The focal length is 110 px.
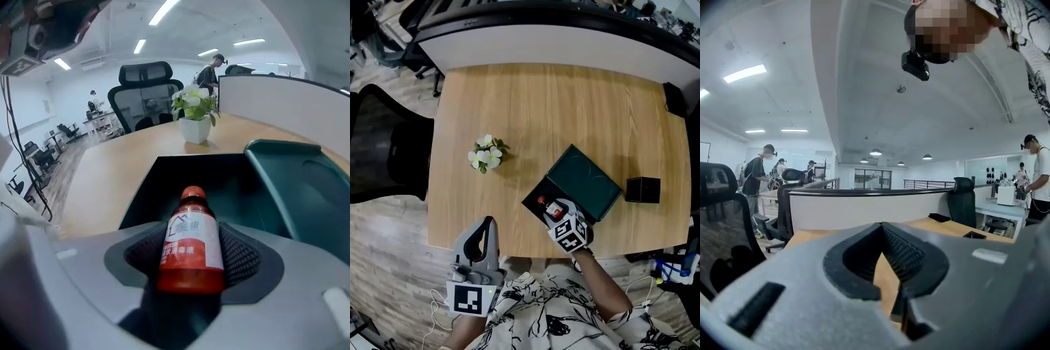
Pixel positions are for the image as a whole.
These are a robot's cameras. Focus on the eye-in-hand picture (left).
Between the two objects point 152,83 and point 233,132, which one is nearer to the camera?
point 233,132

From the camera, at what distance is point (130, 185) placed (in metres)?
0.257

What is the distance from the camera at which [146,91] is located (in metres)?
0.645

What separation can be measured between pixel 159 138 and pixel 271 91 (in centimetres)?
56.7

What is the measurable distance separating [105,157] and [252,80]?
0.772 meters

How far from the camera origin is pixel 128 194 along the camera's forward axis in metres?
0.239

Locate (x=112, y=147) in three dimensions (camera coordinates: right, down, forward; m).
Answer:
(-0.277, -0.114, 0.455)

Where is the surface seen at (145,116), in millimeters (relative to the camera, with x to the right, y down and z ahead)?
(-217, -403, 707)

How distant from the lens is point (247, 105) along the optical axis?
0.456 m

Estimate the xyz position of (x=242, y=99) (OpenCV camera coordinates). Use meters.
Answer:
(0.366, -0.430, 0.463)

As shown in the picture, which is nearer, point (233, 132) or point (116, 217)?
point (116, 217)

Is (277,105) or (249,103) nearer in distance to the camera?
(277,105)

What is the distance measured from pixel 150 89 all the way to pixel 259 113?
0.709m

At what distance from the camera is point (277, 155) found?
0.103 meters

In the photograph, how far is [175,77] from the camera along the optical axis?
14.270 feet

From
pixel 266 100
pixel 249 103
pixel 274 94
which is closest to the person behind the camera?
pixel 274 94

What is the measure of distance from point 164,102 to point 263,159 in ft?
2.694

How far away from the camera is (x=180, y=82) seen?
0.663 m

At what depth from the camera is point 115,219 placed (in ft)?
0.642

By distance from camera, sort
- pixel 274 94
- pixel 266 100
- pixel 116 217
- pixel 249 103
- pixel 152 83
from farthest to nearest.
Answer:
pixel 152 83
pixel 249 103
pixel 266 100
pixel 274 94
pixel 116 217

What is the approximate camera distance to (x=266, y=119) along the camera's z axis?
40.1 cm

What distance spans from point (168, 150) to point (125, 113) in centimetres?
54.7

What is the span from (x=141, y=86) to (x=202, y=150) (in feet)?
2.270
